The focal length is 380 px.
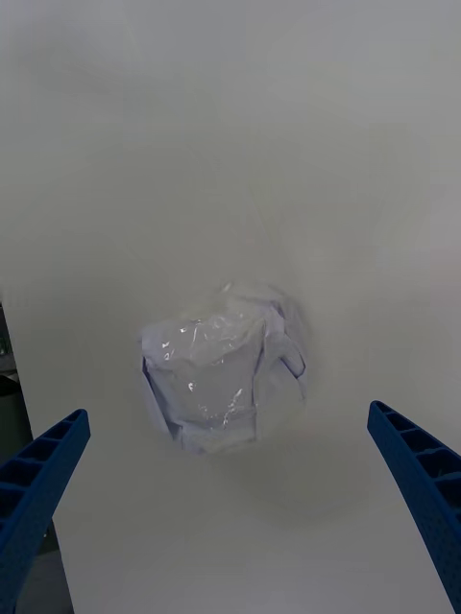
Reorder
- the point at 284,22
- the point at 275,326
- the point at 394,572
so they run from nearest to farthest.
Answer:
1. the point at 275,326
2. the point at 394,572
3. the point at 284,22

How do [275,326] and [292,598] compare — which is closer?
[275,326]

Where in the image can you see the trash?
[225, 376]

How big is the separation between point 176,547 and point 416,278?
7.66 inches

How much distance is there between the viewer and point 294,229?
210mm

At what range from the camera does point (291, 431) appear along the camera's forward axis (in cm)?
20.1

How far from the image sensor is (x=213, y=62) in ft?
0.732

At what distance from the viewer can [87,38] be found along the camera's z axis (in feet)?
0.765

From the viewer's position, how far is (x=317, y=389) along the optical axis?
0.662 ft

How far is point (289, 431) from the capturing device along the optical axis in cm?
20.1

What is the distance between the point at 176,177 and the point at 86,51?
103mm

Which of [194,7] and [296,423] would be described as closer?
[296,423]

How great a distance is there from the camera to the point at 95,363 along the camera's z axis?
21.5 cm

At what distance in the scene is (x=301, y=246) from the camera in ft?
0.686

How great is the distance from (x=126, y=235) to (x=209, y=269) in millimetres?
54

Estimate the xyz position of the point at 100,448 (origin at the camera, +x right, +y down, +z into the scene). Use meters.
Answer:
(-0.071, 0.078, 0.211)

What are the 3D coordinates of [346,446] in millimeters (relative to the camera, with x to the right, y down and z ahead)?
(63, 72, 198)

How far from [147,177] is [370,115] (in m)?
0.132
